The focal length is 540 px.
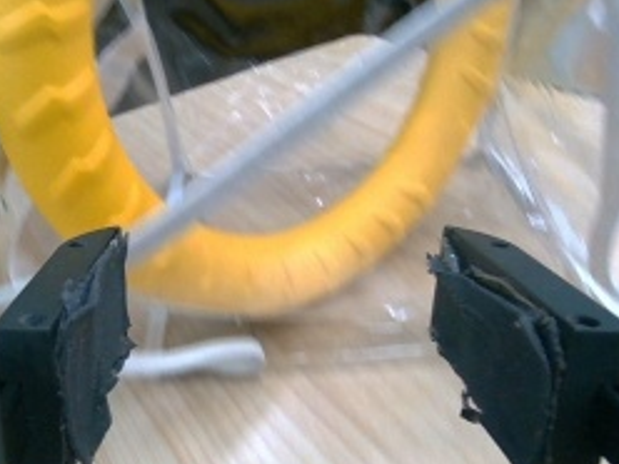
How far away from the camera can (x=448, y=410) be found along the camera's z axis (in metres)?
0.255

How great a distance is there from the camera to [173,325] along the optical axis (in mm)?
296

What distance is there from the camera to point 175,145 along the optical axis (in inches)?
17.23

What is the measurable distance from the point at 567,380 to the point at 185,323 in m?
0.248

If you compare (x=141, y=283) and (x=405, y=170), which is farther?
(x=405, y=170)

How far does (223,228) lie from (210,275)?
0.133 meters

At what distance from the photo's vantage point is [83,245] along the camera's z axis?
0.291ft

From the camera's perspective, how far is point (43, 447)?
6.7cm

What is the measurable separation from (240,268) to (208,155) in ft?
0.756

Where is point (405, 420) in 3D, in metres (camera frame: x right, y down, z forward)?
(0.042, 0.085, 0.251)

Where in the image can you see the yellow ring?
(68, 98)

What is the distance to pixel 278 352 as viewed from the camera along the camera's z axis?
282 millimetres

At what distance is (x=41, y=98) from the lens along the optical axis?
0.572 feet

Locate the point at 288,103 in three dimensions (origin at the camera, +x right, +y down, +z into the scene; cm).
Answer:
(-2.2, -12.3, 52.1)

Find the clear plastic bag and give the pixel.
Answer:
(582, 145)

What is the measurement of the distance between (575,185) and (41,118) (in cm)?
34.2

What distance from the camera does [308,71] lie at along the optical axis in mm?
581

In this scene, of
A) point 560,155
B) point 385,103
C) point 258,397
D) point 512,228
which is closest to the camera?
point 258,397
